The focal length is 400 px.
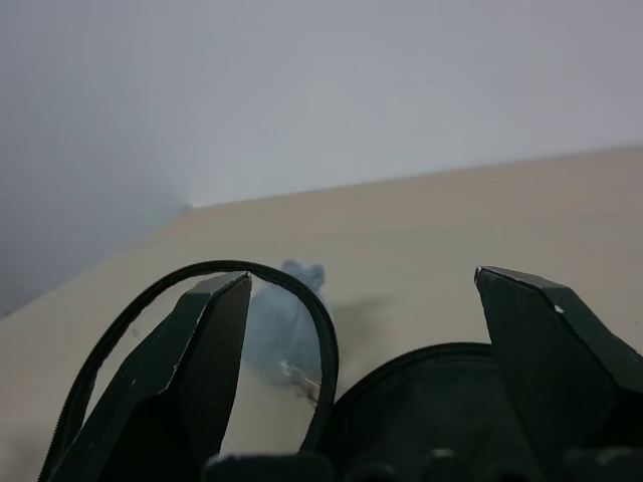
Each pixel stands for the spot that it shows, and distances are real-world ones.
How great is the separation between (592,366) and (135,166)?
87.7cm

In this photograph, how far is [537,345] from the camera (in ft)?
0.244

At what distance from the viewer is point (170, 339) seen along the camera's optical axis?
0.216 ft

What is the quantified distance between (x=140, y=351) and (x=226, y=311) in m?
0.021

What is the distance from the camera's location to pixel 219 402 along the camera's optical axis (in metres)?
0.075

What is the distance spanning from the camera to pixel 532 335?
75mm

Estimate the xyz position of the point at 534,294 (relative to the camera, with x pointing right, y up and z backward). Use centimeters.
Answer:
(4.2, -1.0, -7.5)

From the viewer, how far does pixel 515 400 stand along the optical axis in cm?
8.1

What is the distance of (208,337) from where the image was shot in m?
0.071

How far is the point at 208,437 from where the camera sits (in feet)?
0.229

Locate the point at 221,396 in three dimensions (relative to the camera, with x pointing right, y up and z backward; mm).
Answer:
(-18, -30, -76)

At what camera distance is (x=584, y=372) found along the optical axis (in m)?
0.063

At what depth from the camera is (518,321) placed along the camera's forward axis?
81 mm

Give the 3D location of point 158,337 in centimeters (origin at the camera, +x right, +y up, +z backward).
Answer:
(-2.7, -1.6, -6.7)
